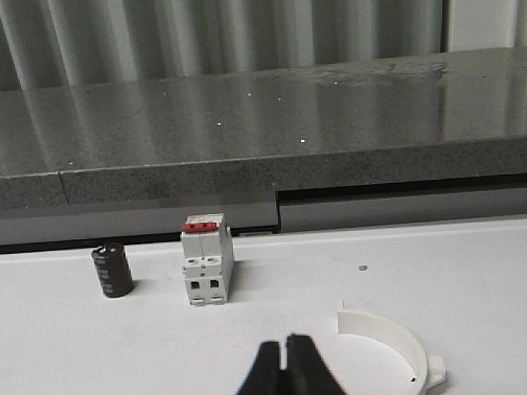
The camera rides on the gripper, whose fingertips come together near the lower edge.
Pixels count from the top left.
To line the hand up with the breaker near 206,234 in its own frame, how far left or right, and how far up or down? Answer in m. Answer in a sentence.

In the tool frame, pointing the fingers straight at the breaker near 206,234 calls for a shift of 0.073 m to the left and 0.089 m down.

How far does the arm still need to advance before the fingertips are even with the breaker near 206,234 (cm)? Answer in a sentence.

The breaker near 206,234 lies ahead of the gripper tips, along the gripper axis, by 33.6 cm.

